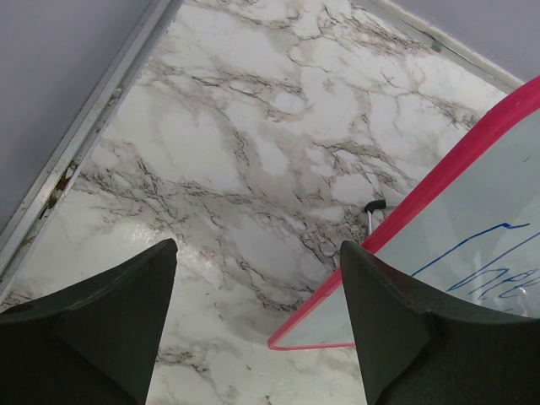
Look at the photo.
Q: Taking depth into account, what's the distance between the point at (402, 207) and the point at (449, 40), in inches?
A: 18.8 inches
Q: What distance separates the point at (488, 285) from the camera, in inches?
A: 8.1 inches
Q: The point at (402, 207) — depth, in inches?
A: 4.8 inches
